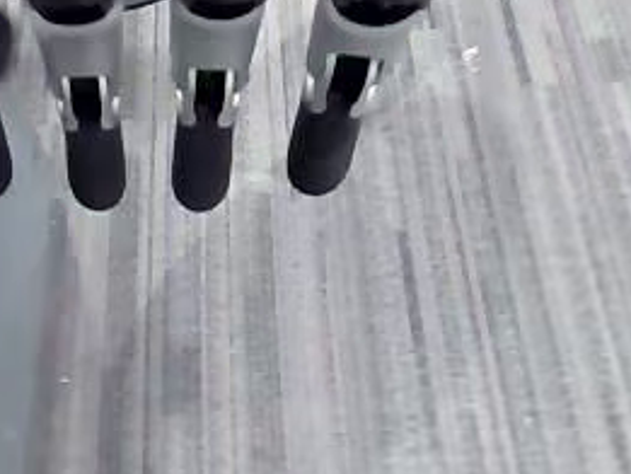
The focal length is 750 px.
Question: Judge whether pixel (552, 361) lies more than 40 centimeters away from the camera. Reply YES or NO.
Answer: YES

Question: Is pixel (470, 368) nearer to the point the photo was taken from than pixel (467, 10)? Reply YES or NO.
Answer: YES

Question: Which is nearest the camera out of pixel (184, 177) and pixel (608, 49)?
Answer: The nearer one is pixel (184, 177).

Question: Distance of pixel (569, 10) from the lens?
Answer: 80.9 centimeters from the camera.

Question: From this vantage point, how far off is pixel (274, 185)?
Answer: Somewhere near 68.0 centimeters.

